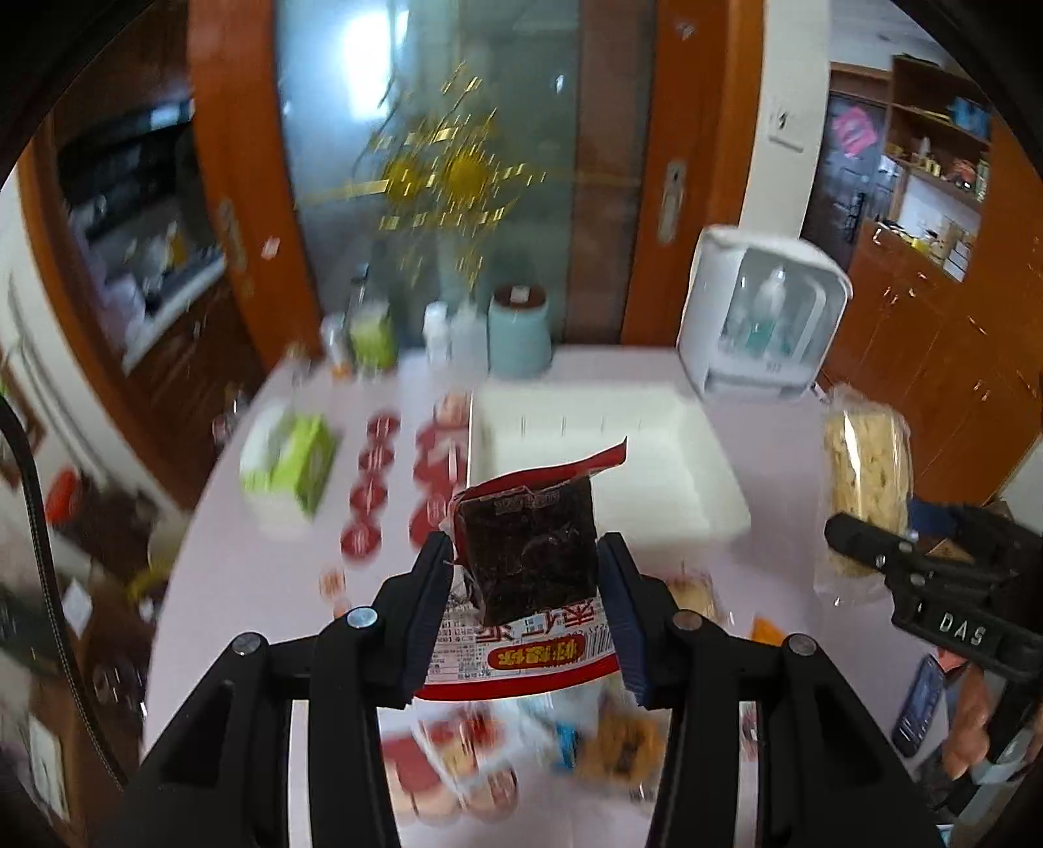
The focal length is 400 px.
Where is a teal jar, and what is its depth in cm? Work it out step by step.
Location: (519, 334)
Opposite edges: (488, 332), (548, 331)
Span in the image = √((548 − 488)² + (332 − 331)²) = 60 px
Physical span ≈ 10.0 cm
Depth = focal length × physical span ÷ span in the image = 400 × 10.0 ÷ 60 = 66.7 cm
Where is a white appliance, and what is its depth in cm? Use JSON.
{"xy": [766, 304], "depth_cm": 53.7}
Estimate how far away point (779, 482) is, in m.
0.534
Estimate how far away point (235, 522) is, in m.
0.471
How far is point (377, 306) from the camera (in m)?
0.621
